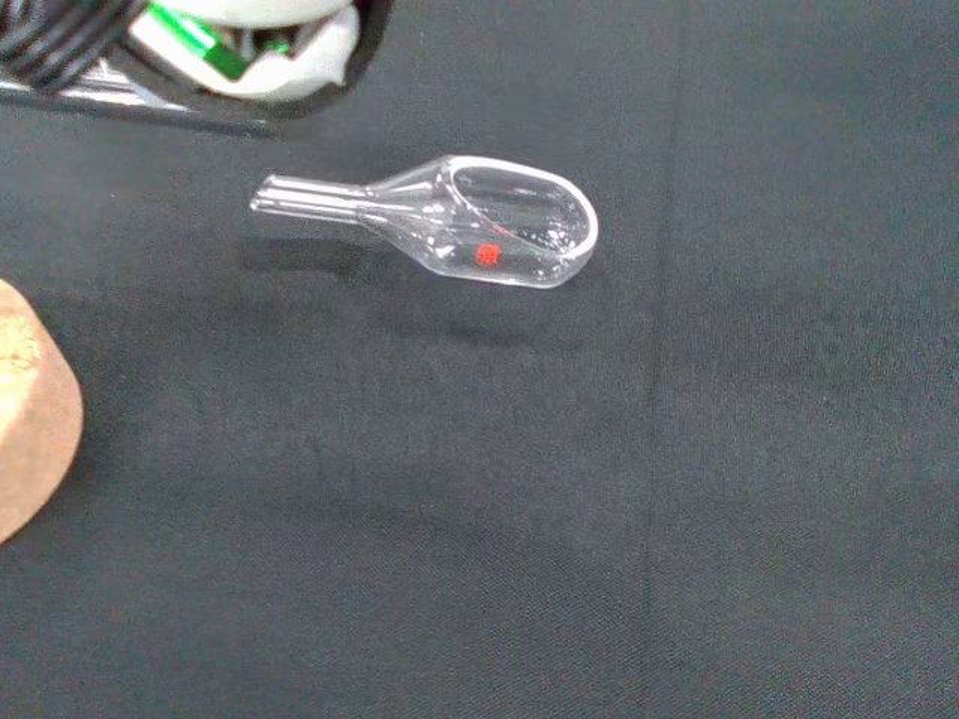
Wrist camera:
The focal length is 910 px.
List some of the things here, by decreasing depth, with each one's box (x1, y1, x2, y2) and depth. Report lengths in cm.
- clear glass funnel: [250, 157, 598, 289]; 27.4 cm
- round cork stand: [0, 282, 82, 542]; 22.7 cm

